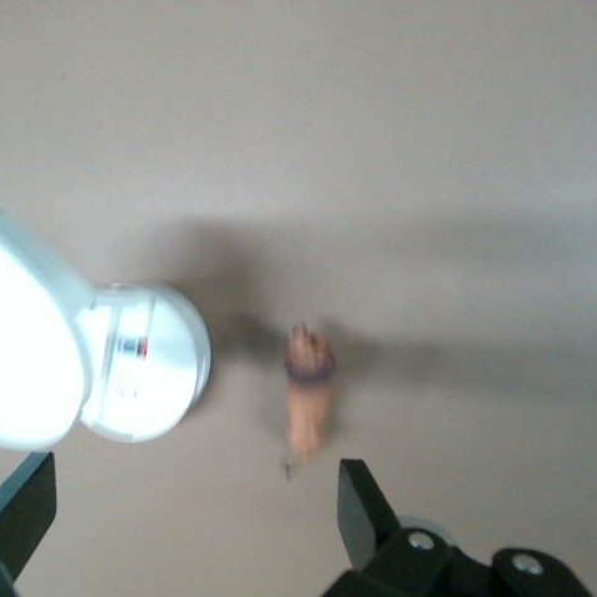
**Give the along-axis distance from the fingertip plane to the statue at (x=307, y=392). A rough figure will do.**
141 mm

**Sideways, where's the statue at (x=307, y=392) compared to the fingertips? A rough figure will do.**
61 mm right

